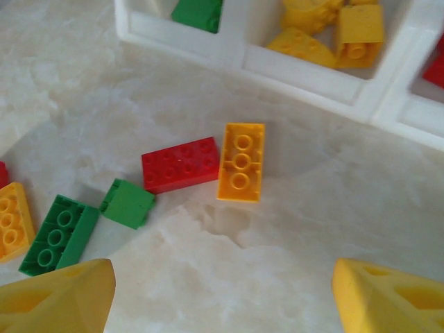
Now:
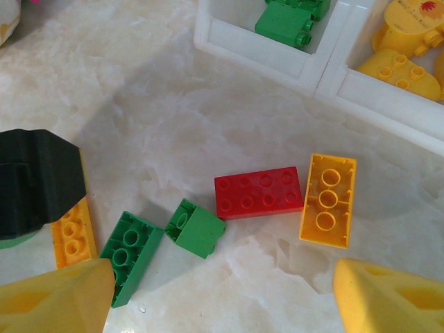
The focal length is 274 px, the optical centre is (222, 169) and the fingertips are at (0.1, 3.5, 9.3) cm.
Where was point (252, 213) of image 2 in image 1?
[175, 182]
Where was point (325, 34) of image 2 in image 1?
[223, 14]
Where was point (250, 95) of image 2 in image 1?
[175, 79]
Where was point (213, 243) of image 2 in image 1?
[143, 215]
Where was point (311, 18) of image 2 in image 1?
[221, 3]
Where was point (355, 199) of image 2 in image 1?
[268, 160]
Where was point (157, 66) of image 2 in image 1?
[89, 62]
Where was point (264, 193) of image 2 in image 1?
[184, 162]
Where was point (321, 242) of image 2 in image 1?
[236, 199]
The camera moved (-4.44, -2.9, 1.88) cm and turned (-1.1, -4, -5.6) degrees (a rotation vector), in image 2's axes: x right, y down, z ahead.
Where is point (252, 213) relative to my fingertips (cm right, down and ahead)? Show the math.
Same point in image 1: (175, 182)
Lens distortion: small
With the camera's turn undone = (175, 182) rotated by (1.1, 4, 5.6) degrees = (194, 173)
Disparity in x = 194 − 252 = -58 px
Pixels from centre = 194 − 222 = -28 px
Depth = (focal length × move right − pixels from centre × move ahead) ÷ disparity = (274 × (-4.44) − (-28) × 1.88) ÷ (-58) = (-1216.56 − (-52.64)) ÷ (-58) = -1163.92 ÷ (-58) = 20.1 cm
Right of the camera = (x − centre x) × depth ÷ focal length = (252 − 222) × 20.1 ÷ 274 = 2.2 cm
Down from the camera = (y − centre y) × depth ÷ focal length = (213 − 169) × 20.1 ÷ 274 = 3.2 cm
Offset = (right, down, depth) − fingertips = (2.2, 3.2, 20.1) − (0.1, 3.5, 9.3) = (2.1, -0.3, 10.8) cm
Is that point where the fingertips would close? no
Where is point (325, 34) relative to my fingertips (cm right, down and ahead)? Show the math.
Same point in image 1: (223, 14)
Lens distortion: small
With the camera's turn undone = (223, 14) rotated by (1.1, 4, 5.6) degrees = (258, 8)
Disparity in x = 258 − 325 = -67 px
Pixels from centre = 258 − 222 = 36 px
Depth = (focal length × move right − pixels from centre × move ahead) ÷ disparity = (274 × (-4.44) − 36 × 1.88) ÷ (-67) = (-1216.56 − 67.68) ÷ (-67) = -1284.24 ÷ (-67) = 19.2 cm
Right of the camera ≈ 7.4 cm
Down from the camera ≈ -9.6 cm
Offset = (right, down, depth) − fingertips = (7.4, -9.6, 19.2) − (0.1, 3.5, 9.3) = (7.3, -13.1, 9.9) cm
Is that point where the fingertips would close? no
